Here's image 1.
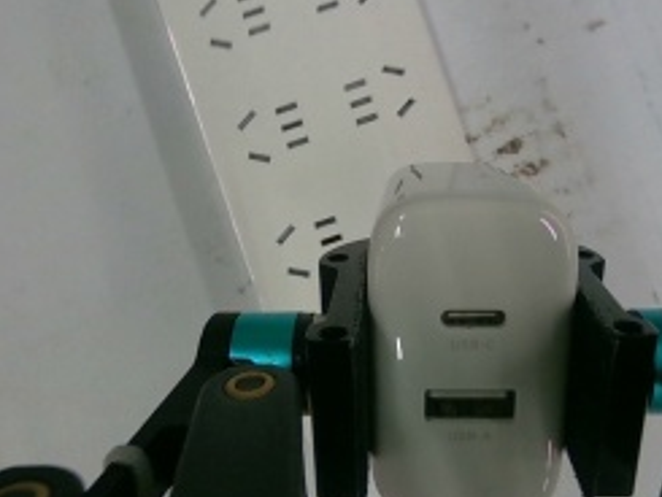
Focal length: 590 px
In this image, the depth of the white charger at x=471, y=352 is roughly 8 centimetres.
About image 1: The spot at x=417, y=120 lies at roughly 20 centimetres from the camera.
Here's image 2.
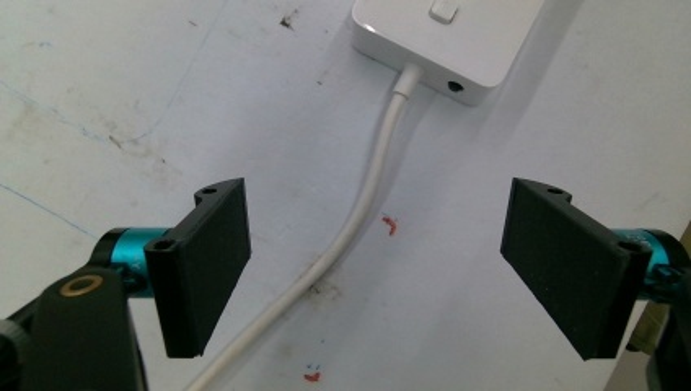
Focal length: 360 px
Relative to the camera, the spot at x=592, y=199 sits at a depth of 20 centimetres.
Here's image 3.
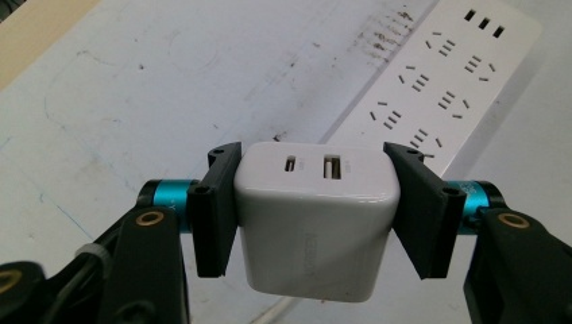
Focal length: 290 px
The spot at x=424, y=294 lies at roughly 23 centimetres from the camera.
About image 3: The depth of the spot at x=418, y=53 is 25 centimetres.
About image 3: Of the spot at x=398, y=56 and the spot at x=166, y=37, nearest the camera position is the spot at x=398, y=56.
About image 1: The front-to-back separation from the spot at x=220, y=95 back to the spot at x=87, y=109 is 3 centimetres.
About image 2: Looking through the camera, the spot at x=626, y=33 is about 20 centimetres away.
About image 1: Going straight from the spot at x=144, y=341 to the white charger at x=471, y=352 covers 18 centimetres.
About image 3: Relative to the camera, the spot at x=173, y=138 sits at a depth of 27 centimetres.
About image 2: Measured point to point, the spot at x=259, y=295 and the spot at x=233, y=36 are 16 centimetres apart.
